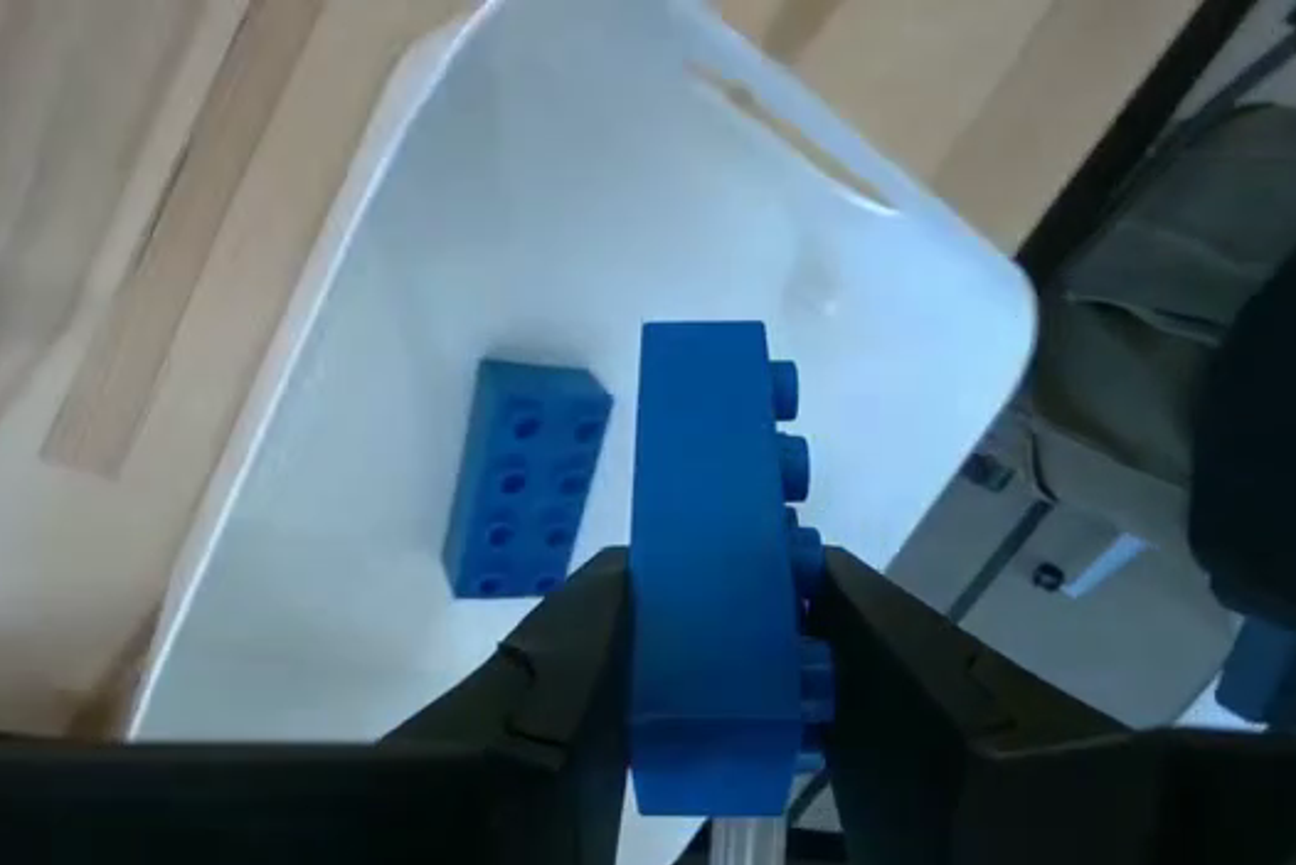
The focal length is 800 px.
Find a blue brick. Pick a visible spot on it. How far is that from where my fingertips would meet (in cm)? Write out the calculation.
Where the fingertips would meet: pixel (722, 591), depth ~ 11.0 cm
Blue brick: pixel (703, 494), depth ~ 10.0 cm
Ahead = object depth - fingertip depth = 10.0 - 11.0 = -1.0 cm
Right of the fingertips ~ -0.3 cm
Down from the fingertips ~ -1.4 cm
Total distance = sqrt(ahead**2 + right**2 + down**2) = sqrt((-1.0)**2 + (-0.3)**2 + (-1.4)**2) = 1.7 cm
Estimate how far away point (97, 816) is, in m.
0.04
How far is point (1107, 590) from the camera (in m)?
2.19
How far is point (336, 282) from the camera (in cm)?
18.9
